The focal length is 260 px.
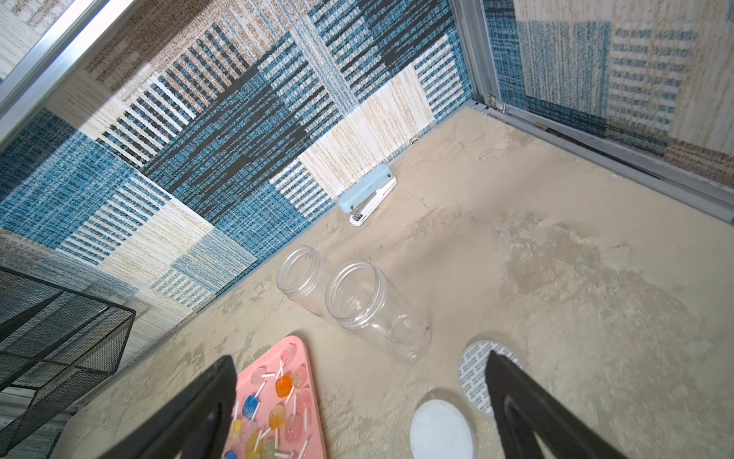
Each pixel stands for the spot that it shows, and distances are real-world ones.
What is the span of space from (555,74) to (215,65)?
483 mm

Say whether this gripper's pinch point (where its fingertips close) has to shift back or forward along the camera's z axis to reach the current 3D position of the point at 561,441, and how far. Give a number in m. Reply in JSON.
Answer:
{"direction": "back", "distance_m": 0.033}

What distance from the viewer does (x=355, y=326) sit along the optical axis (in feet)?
0.66

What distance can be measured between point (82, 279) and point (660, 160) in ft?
3.01

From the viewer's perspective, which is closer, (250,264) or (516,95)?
(516,95)

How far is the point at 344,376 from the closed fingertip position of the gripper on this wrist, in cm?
23.9

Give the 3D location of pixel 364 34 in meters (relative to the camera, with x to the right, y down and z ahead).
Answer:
(0.003, -0.285, 0.410)

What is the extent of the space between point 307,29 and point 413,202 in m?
0.29

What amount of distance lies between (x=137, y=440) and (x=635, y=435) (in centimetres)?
27.2

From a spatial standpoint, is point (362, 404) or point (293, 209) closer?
point (362, 404)

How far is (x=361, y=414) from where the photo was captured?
0.883 feet

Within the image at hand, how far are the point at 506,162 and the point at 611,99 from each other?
12.5 cm

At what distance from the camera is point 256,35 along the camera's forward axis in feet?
1.23

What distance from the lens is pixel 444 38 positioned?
0.44m

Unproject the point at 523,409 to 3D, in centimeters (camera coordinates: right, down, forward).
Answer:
(4.8, 5.0, 7.6)

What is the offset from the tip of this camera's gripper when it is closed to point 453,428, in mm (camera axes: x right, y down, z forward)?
(76, 107, 121)

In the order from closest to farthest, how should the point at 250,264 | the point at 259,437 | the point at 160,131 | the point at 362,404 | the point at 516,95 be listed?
1. the point at 362,404
2. the point at 259,437
3. the point at 160,131
4. the point at 516,95
5. the point at 250,264

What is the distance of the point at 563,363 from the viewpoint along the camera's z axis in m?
0.21

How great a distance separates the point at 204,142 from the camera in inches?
17.01

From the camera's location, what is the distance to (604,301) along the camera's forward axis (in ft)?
0.71

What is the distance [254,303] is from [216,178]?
226mm

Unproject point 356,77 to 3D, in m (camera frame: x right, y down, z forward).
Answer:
(-0.010, -0.239, 0.440)

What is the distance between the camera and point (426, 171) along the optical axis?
43.2 cm

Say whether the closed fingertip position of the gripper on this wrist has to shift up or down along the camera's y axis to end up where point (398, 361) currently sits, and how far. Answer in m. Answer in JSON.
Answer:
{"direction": "down", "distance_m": 0.084}

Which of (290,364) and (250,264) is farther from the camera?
(250,264)

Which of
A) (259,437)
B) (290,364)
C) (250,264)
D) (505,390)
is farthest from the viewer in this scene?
(250,264)

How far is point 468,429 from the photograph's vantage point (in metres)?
0.21
